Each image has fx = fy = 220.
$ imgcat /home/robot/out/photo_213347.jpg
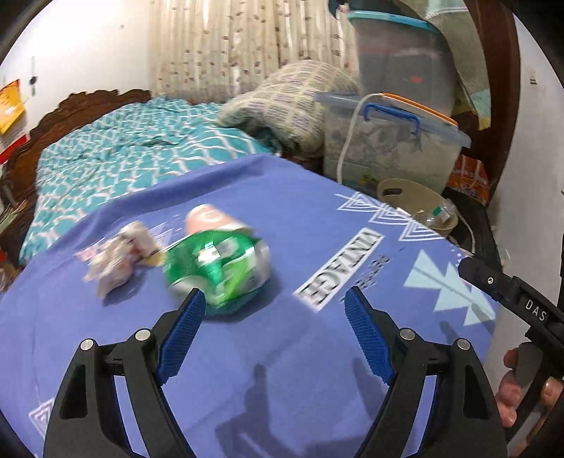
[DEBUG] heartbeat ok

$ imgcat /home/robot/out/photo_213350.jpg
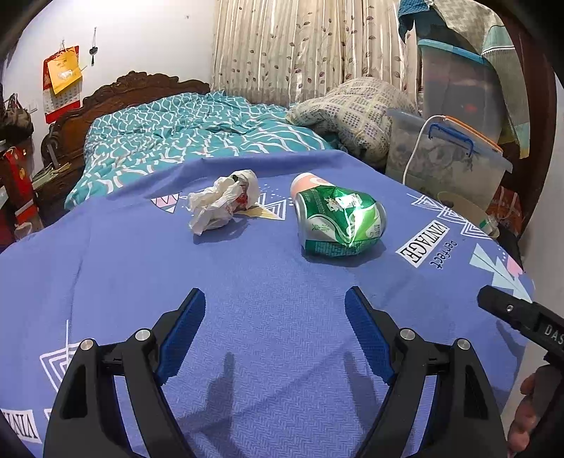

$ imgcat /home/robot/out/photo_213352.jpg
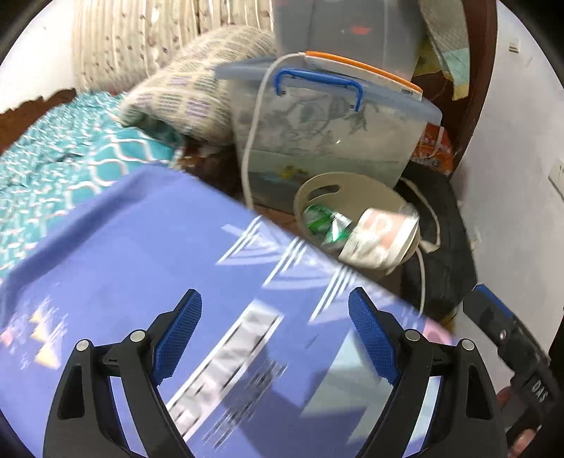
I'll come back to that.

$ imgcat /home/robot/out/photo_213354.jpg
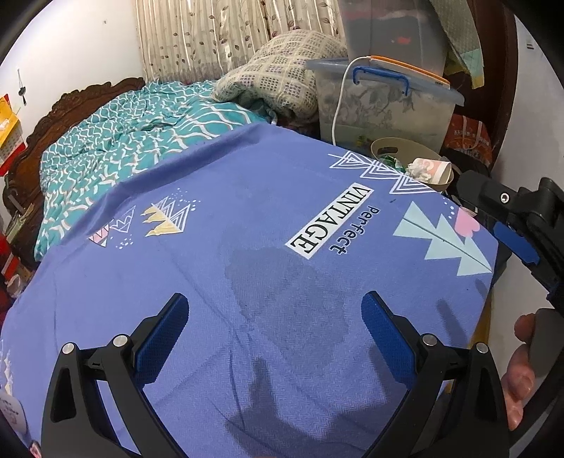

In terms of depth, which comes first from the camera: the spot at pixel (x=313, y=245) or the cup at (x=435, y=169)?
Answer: The spot at pixel (x=313, y=245).
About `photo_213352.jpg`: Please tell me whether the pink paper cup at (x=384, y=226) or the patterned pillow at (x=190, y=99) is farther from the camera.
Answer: That's the patterned pillow.
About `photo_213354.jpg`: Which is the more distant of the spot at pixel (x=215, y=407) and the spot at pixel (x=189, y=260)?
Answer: The spot at pixel (x=189, y=260) lies farther out.
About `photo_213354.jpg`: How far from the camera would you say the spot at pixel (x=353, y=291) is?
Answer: The spot at pixel (x=353, y=291) sits about 20.9 cm away.
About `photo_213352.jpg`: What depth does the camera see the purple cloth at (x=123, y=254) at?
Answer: It's 24.9 cm away.
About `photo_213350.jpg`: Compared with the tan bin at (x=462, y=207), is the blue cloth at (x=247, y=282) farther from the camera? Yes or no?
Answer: No.
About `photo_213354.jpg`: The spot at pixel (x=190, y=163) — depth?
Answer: 44.6 cm.
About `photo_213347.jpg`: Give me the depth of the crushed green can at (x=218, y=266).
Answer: Approximately 20.7 cm.
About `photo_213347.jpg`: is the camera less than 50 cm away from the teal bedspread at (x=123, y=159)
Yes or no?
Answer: No.
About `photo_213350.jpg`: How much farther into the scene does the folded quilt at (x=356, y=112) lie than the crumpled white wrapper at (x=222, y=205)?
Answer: Around 38.6 cm deeper.
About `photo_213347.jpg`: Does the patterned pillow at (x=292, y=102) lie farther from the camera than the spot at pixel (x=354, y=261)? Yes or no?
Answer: Yes.
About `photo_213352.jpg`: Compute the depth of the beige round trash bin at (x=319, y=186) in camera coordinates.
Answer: Roughly 39.6 cm from the viewpoint.
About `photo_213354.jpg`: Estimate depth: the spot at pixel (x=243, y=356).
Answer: Somewhere near 17.5 cm.
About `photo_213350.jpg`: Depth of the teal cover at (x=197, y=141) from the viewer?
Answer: It's about 79.5 cm away.
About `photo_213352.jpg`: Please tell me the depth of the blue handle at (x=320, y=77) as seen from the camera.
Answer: Looks like 27.3 cm.
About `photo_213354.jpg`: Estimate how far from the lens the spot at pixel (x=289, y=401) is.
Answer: I'd estimate 14.4 cm.
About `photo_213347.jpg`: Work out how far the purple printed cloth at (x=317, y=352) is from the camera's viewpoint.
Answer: Somewhere near 17.9 cm.
